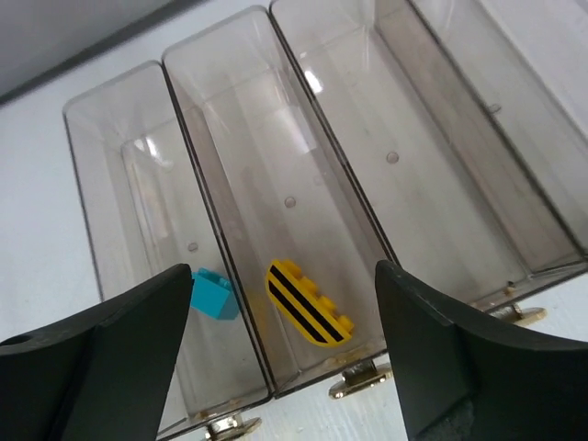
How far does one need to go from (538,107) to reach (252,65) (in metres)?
0.21

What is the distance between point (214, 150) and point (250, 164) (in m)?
0.04

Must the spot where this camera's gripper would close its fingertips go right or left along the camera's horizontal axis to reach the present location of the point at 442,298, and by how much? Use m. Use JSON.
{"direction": "right", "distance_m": 0.046}

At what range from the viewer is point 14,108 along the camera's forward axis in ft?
1.12

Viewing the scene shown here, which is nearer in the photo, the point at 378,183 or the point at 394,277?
the point at 394,277

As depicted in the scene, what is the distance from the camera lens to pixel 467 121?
9.91 inches

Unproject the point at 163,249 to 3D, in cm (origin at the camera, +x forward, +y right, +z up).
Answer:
(27.1, -9.9, -2.0)

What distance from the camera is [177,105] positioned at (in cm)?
23.2

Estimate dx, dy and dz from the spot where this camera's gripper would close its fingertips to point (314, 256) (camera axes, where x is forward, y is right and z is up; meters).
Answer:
(0.098, 0.018, -0.004)

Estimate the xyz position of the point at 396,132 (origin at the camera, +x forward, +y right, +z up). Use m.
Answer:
(0.260, 0.072, 0.065)

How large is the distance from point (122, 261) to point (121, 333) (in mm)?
204

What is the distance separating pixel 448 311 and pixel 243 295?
12.0 centimetres

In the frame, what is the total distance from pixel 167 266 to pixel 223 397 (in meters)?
0.10

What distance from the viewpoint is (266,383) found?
174mm

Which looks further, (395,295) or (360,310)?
(360,310)

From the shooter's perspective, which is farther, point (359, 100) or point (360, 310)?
point (359, 100)

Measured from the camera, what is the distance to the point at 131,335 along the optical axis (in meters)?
0.10

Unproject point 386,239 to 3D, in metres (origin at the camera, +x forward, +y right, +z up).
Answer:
(0.185, 0.046, -0.008)

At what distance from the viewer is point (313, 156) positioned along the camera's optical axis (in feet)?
0.88

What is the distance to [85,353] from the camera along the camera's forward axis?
7.6 cm

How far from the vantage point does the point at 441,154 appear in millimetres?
249

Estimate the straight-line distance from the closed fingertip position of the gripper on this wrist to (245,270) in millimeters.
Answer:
108

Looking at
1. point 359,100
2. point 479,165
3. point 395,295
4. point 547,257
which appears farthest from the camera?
point 359,100

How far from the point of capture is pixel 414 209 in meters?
0.24

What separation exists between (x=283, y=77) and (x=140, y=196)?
148 mm

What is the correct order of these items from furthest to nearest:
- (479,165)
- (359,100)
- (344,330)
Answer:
(359,100), (479,165), (344,330)

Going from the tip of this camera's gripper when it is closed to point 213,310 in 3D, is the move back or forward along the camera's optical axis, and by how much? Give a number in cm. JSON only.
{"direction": "forward", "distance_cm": 6.9}
